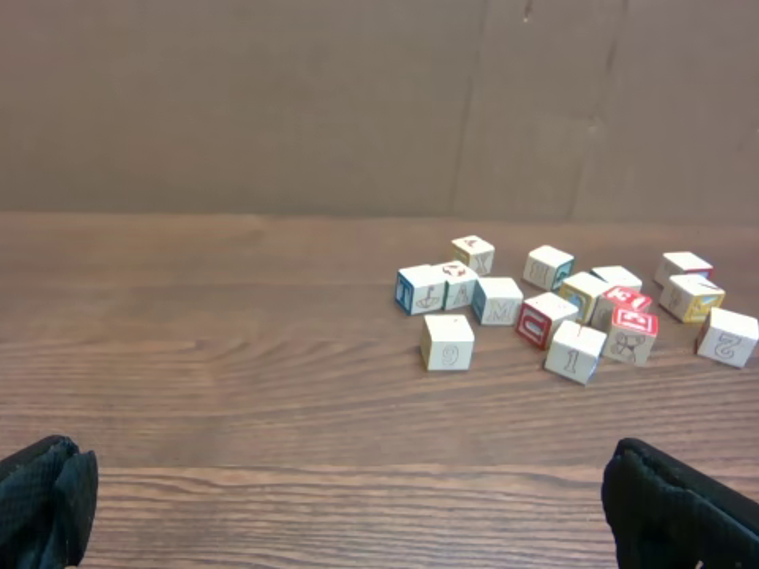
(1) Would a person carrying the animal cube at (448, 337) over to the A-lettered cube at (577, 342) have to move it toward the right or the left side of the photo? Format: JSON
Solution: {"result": "right"}
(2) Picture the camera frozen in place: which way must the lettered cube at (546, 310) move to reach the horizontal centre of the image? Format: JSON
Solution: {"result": "left"}
